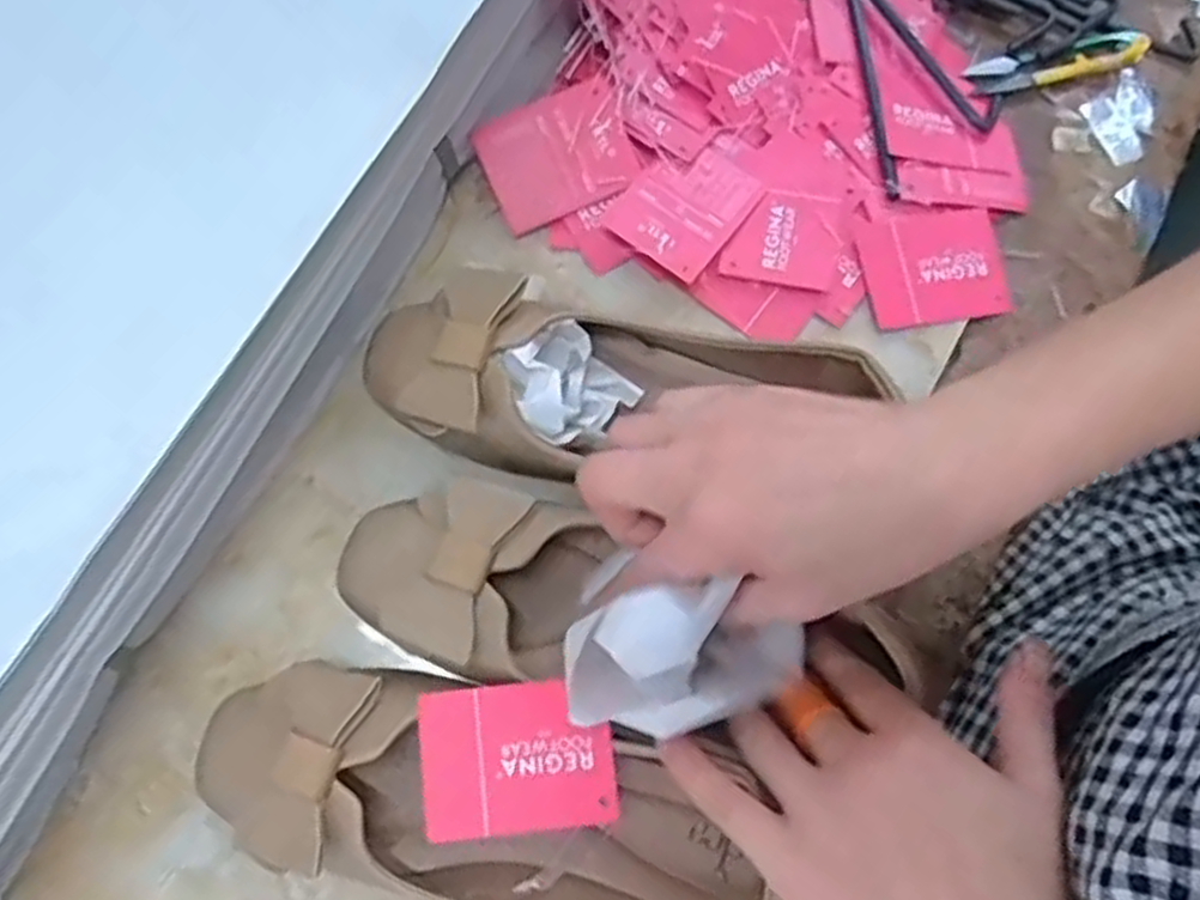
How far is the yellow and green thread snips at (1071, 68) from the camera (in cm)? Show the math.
Endpoints: (977, 84), (1151, 43)
Real size ≈ 9.7 cm
Size in the image = √((1151 − 977)² + (84 − 43)²) = 179 px
Focal length ≈ 910 px
Depth = focal length × real size ÷ size in the image = 910 × 9.7 ÷ 179 = 49.3 cm
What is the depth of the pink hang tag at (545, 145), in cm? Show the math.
Endpoints: (489, 186), (623, 127)
Real size ≈ 7.3 cm
Size in the image = √((623 − 489)² + (186 − 127)²) = 146 px
Depth = focal length × real size ÷ size in the image = 910 × 7.3 ÷ 146 = 45.5 cm
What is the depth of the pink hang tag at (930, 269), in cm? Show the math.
Endpoints: (862, 269), (1005, 269)
Real size ≈ 7.1 cm
Size in the image = 1005 − 862 = 143 px
Depth = focal length × real size ÷ size in the image = 910 × 7.1 ÷ 143 = 45.2 cm
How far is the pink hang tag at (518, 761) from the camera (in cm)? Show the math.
Endpoints: (420, 770), (614, 750)
Real size ≈ 7.5 cm
Size in the image = √((614 − 420)² + (770 − 750)²) = 195 px
Depth = focal length × real size ÷ size in the image = 910 × 7.5 ÷ 195 = 35.0 cm
